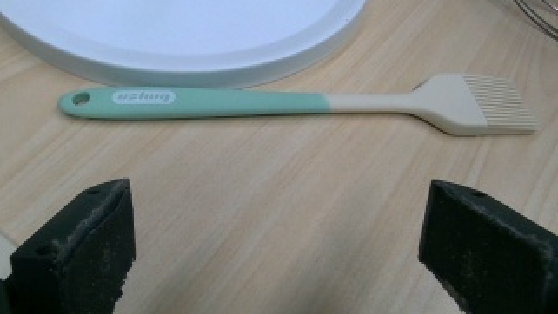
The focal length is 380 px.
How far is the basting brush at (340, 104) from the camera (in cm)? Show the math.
True size ≈ 20.4 cm
Opposite edges: (58, 104), (525, 104)
Size in pixels = 525 - 58 = 467 px
Distance = focal length * true size / size in pixels = 380 * 20.4 / 467 = 16.6 cm
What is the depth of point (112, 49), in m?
0.16
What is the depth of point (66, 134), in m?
0.15
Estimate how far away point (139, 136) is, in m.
0.15
